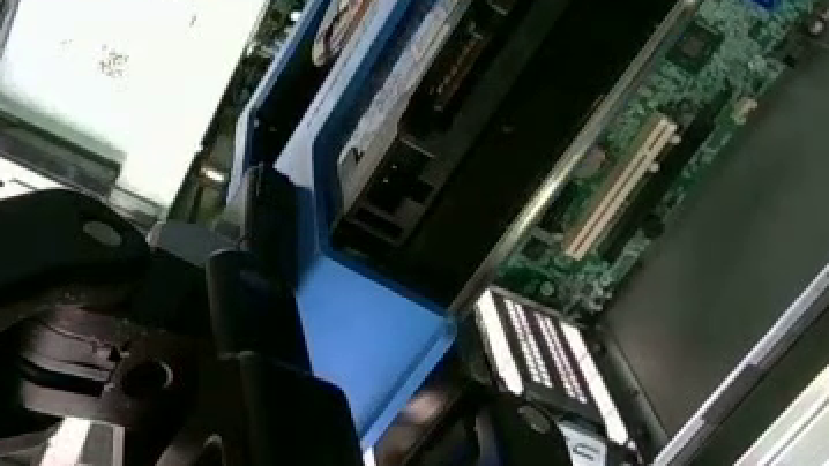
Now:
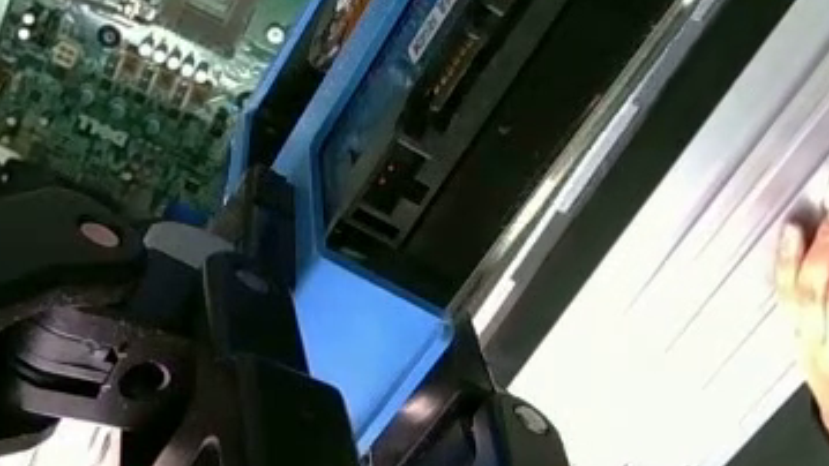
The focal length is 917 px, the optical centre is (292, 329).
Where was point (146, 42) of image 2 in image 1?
hidden
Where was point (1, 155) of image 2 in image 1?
hidden
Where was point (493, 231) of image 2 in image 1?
moved
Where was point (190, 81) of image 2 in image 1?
hidden
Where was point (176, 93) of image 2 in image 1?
hidden
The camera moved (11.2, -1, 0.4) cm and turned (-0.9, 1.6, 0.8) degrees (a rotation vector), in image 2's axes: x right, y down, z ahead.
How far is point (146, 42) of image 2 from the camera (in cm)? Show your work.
Same point in image 1: hidden, so can't triangulate
Depth ≈ 44.4 cm
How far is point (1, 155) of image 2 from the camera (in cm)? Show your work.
Same point in image 1: hidden, so can't triangulate
Depth ≈ 46.9 cm
